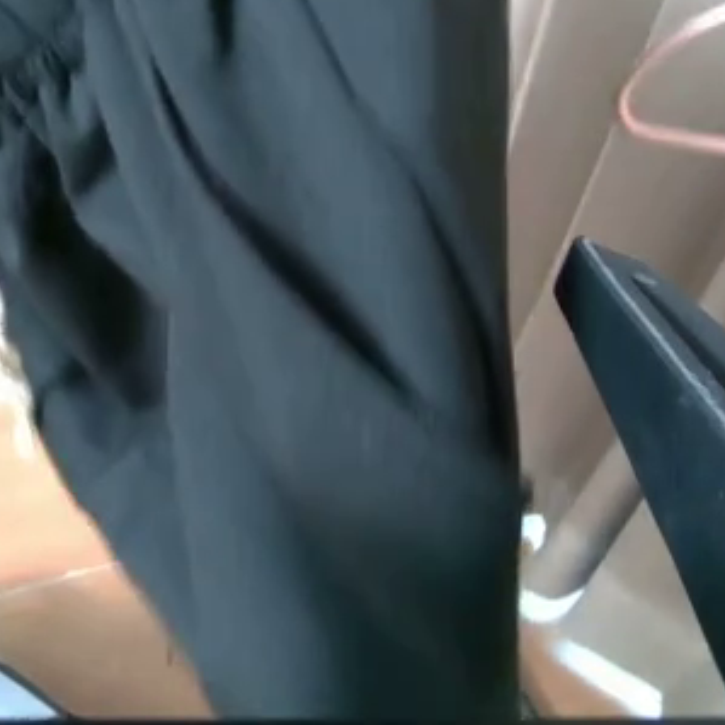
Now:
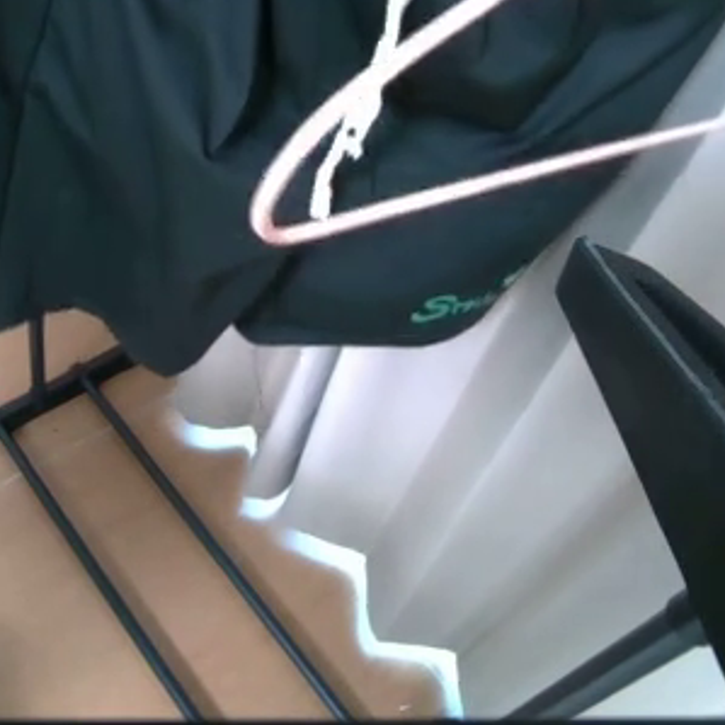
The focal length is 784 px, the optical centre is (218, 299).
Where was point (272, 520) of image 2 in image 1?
[555, 625]
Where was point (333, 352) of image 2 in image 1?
hidden
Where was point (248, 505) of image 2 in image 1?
[529, 599]
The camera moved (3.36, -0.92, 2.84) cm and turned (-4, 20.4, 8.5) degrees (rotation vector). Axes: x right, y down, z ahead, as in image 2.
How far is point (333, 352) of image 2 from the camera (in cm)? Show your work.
In image 1: hidden, so can't triangulate
Estimated depth ≈ 88.3 cm
